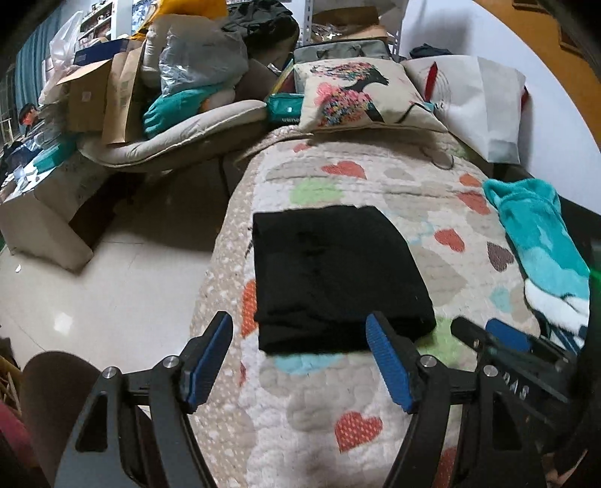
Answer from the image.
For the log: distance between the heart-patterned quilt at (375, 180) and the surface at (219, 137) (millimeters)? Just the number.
399
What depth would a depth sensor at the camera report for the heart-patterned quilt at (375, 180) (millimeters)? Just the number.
443
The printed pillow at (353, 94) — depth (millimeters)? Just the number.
451
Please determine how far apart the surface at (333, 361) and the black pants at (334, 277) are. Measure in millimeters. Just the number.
86
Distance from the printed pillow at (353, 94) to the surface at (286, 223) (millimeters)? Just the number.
426
